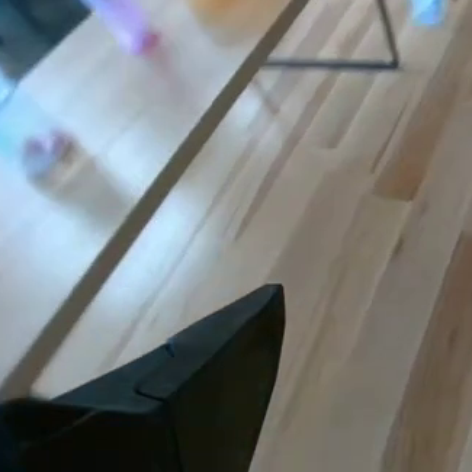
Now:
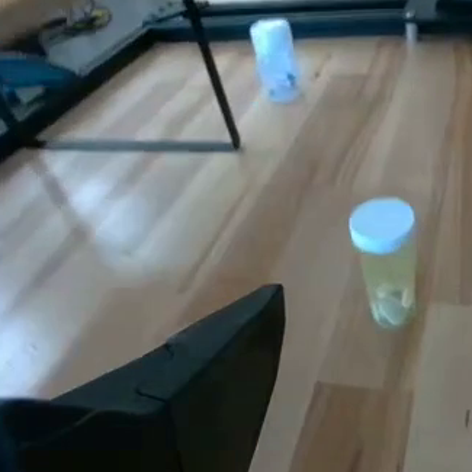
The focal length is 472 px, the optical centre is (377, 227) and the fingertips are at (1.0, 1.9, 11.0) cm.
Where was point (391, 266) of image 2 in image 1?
out of view
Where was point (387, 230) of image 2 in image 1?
out of view
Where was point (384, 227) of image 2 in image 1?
out of view
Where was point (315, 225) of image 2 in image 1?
[457, 134]
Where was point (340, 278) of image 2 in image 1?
out of view
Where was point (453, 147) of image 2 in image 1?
out of view
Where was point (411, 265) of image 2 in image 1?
out of view
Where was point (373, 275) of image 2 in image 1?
out of view
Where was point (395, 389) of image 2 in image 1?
out of view
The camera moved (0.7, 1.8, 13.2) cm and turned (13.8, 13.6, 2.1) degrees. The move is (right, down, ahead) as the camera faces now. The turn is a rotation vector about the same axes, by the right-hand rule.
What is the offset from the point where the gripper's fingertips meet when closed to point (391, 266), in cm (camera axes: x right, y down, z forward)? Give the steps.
In image 1: out of view, so can't triangulate
Depth ≈ 19.5 cm
Right of the camera = (x - centre x) * depth / focal length = (391 - 377) * 19.5 / 472 = 0.6 cm
Down from the camera = (y - centre y) * depth / focal length = (266 - 227) * 19.5 / 472 = 1.6 cm
From the fingertips = (right, down, depth) - fingertips = (0.6, 1.6, 19.5) - (1.0, 1.9, 11.0) = (-0.4, -0.3, 8.5) cm
Would the fingertips close on that exact spot? no
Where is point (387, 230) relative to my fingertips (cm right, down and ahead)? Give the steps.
In image 1: out of view, so can't triangulate
Depth ≈ 18.7 cm
Right of the camera = (x - centre x) * depth / focal length = (387 - 377) * 18.7 / 472 = 0.4 cm
Down from the camera = (y - centre y) * depth / focal length = (230 - 227) * 18.7 / 472 = 0.1 cm
From the fingertips = (right, down, depth) - fingertips = (0.4, 0.1, 18.7) - (1.0, 1.9, 11.0) = (-0.6, -1.8, 7.7) cm
Would the fingertips close on that exact spot? no
